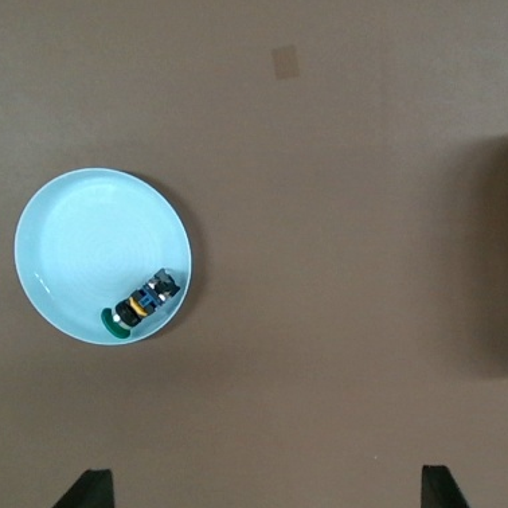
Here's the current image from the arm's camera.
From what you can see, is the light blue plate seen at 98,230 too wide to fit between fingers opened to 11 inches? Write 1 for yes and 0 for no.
0

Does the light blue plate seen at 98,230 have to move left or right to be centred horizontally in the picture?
Right

